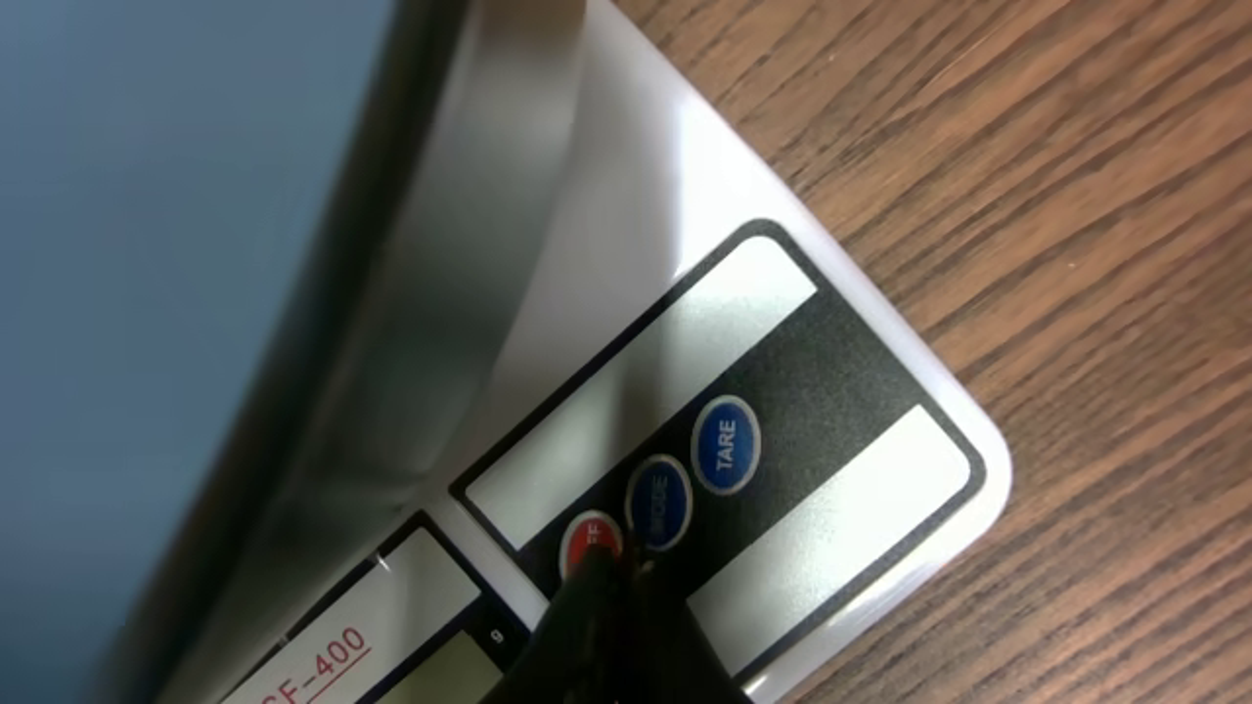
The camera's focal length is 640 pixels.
The length of the TARE button near (728, 429) is about 0.6 inches.
The width across the TARE button near (728, 429) works out to 0.4 inches.
From where the picture was taken, the red button near (593, 528) is about 4.1 inches away.
